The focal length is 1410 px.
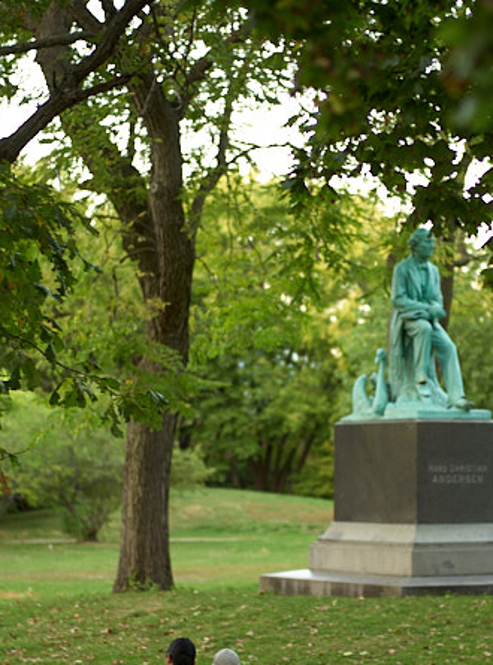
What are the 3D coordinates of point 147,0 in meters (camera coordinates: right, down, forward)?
(-0.52, -1.74, 7.53)

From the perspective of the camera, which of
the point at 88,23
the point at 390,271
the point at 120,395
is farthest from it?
the point at 390,271

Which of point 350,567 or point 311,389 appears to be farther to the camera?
point 311,389

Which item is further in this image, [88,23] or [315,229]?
[315,229]

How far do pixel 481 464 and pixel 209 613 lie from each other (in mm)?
4784

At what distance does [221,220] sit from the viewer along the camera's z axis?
2339 centimetres

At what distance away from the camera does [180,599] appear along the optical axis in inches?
716

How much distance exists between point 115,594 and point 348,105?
54.7ft

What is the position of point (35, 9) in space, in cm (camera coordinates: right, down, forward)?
(-127, -194, 866)

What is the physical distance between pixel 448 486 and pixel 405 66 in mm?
12258

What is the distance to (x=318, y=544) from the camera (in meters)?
19.9

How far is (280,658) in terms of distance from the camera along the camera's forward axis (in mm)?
13514

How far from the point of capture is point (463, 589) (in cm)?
1753

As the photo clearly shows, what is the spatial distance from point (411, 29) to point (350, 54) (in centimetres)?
355

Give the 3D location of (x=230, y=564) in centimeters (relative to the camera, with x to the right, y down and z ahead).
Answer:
(-35, 506, 3067)

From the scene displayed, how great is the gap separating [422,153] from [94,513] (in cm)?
3345

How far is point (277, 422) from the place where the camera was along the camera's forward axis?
66.2m

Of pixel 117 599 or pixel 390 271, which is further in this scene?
pixel 390 271

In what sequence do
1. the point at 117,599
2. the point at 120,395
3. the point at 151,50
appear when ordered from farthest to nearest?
the point at 117,599, the point at 151,50, the point at 120,395

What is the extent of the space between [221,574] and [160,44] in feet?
60.9

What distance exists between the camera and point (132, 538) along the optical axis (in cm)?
2012

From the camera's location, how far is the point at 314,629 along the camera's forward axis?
15.0m

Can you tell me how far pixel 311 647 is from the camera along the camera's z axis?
45.9ft
